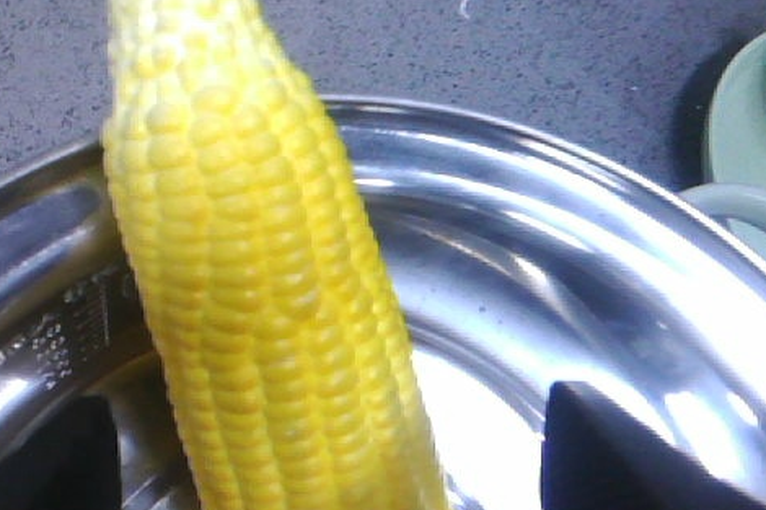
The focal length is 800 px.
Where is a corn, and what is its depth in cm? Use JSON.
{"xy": [272, 313], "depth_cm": 12.7}
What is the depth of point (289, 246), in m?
0.126
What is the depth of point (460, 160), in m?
0.177
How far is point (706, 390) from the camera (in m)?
0.183
